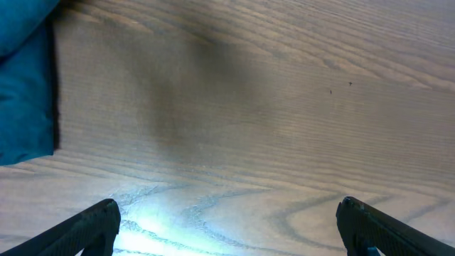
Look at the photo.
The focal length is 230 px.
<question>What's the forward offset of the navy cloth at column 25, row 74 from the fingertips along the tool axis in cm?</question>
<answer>14.6 cm</answer>
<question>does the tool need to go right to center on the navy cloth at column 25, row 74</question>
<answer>No</answer>
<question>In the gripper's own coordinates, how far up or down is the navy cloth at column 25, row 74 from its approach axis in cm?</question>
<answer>Up by 2.3 cm</answer>
